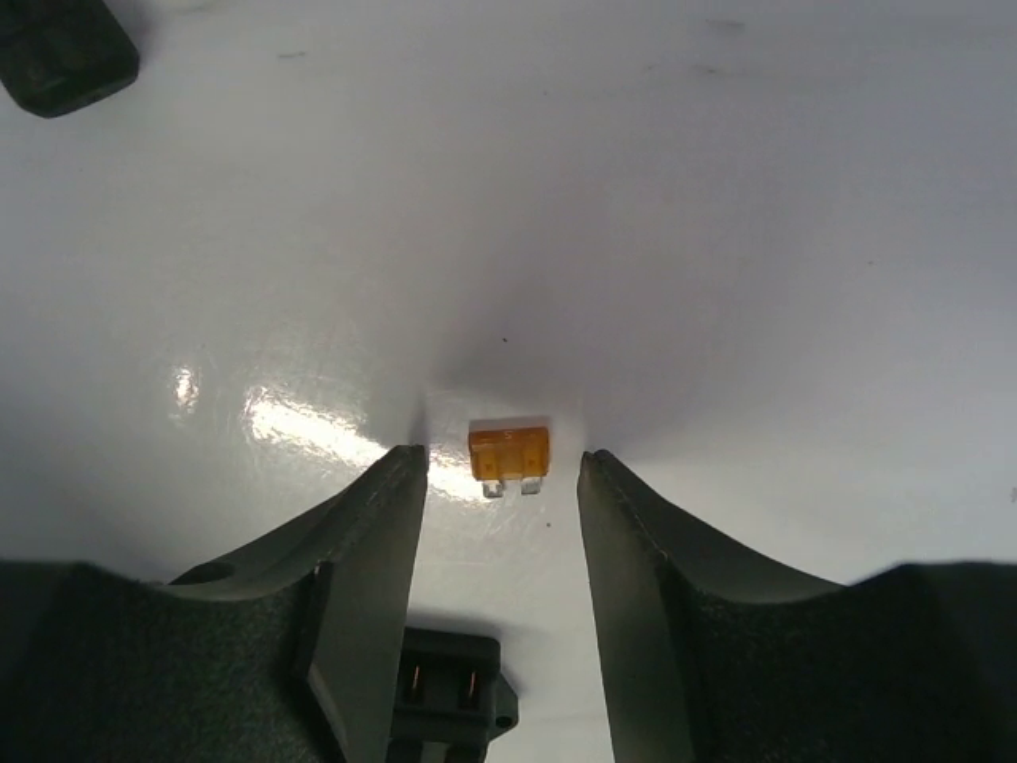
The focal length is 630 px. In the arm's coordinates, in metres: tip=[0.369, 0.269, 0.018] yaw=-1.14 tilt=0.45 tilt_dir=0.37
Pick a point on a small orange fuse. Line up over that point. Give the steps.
Small orange fuse: pixel (502, 453)
Going straight down, the gripper lands at: (489, 461)
Gap right in the picture ≈ 0.003 m
Gap up in the picture ≈ 0.003 m
Picture right, in the arm's axes = (cos(yaw), sin(yaw)) = (cos(-1.14), sin(-1.14)) = (0.418, -0.909)
Picture up, in the arm's axes = (-sin(yaw), cos(yaw)) = (0.909, 0.418)
Move = gap right × picture right + gap up × picture up = 0.003 × (0.418, -0.909) + 0.003 × (0.909, 0.418) = (0.004, -0.001) m
New position = tip + move = (0.369, 0.269) + (0.004, -0.001) = (0.373, 0.268) m
Length of the move = √(0.004² + (-0.001)²) = 0.004 m
Already lined up (within 0.02 m)? 0.004 < 0.02, so yes
